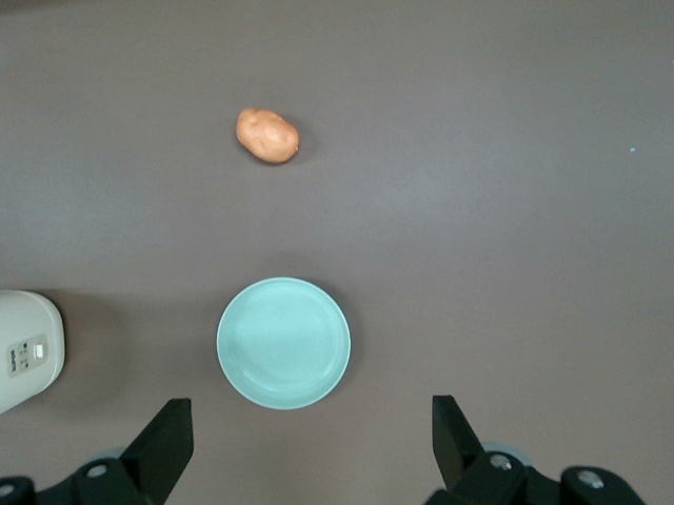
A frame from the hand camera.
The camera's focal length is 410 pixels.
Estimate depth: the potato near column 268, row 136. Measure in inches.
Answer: 22.0
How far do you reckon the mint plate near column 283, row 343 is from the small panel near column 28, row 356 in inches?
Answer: 13.4
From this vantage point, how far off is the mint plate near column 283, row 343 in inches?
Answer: 24.4
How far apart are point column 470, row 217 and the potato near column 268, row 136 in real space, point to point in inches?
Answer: 12.6
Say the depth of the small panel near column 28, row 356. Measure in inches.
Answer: 21.2
